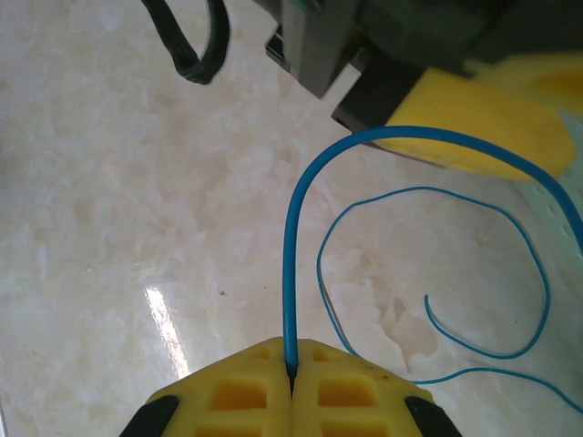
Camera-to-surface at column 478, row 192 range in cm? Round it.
Around 24 centimetres.
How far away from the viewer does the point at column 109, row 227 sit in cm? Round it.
Around 27 centimetres.
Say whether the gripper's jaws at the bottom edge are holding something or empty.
The jaws are closed on a blue cable.
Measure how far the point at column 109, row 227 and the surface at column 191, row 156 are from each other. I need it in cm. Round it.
Around 8 centimetres.
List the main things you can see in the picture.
There is a yellow gripper, a blue cable, a black and yellow object, a dark strap or cord, and a shiny beige marbled surface.
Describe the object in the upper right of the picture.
It is a blurry black and yellow object, which looks like a piece of equipment.
